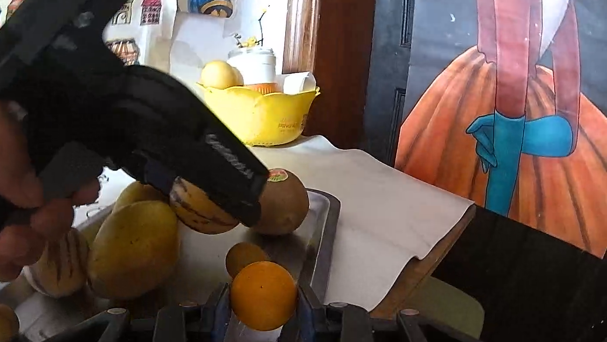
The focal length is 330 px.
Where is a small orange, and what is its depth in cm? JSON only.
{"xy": [263, 291], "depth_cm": 12.9}
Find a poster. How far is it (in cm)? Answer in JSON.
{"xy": [505, 125], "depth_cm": 53.2}
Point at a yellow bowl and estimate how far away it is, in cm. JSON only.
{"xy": [270, 119], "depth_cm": 49.2}
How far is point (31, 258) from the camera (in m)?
0.109
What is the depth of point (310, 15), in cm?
53.9
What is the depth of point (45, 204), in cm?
11.4
